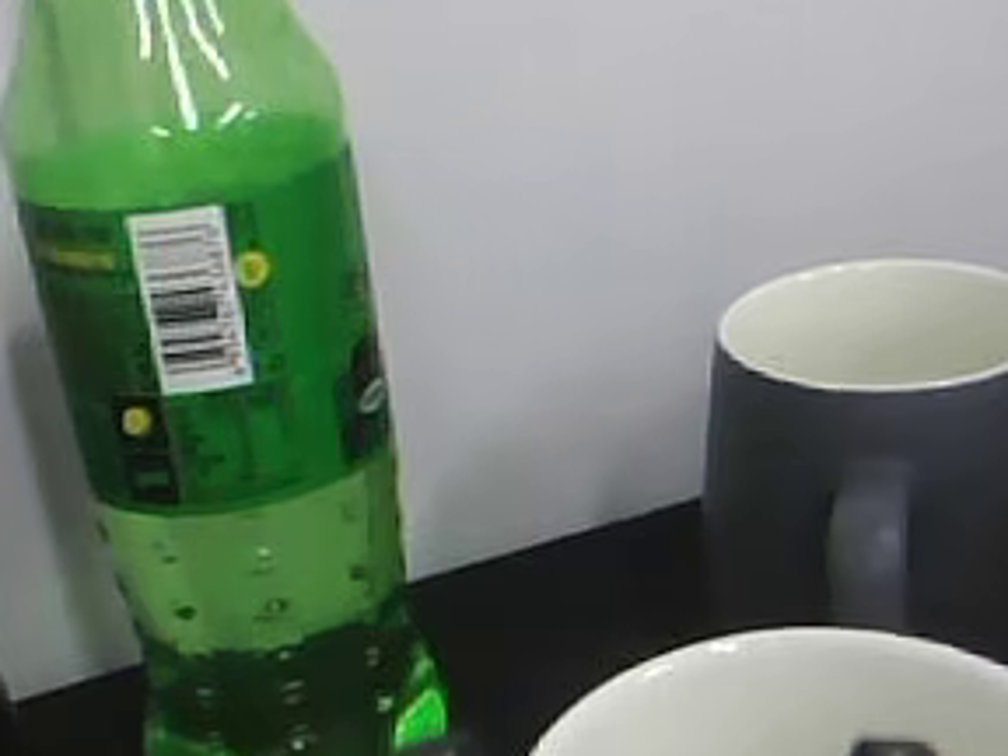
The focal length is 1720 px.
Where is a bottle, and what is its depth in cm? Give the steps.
Pixel: (176, 148)
Edges: (43, 303), (360, 230)
Span in the image = √((360 − 43)² + (303 − 230)²) = 325 px
Real span ≈ 5.8 cm
Distance = focal length × real span / span in the image = 1720 × 5.8 / 325 = 30.7 cm
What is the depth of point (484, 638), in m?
0.437
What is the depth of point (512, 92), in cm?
43.4
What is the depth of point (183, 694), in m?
0.343
